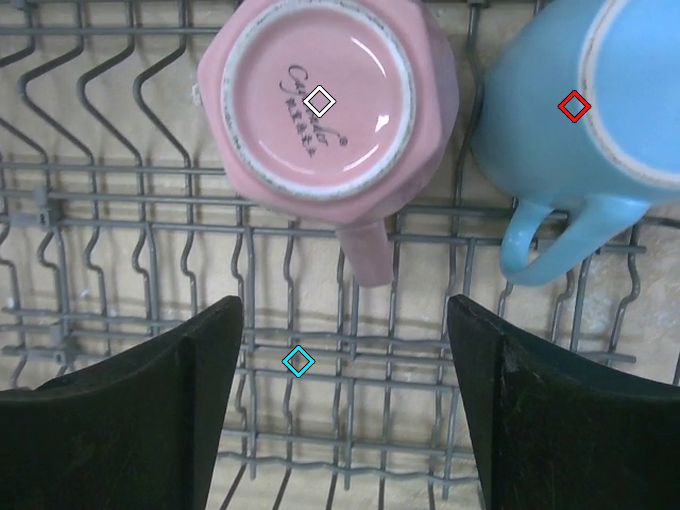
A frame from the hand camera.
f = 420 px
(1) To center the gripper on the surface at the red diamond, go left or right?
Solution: right
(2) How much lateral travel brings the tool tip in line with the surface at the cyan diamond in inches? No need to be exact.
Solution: 1 left
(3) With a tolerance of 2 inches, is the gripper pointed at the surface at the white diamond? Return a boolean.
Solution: False
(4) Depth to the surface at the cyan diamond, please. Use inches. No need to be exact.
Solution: 10
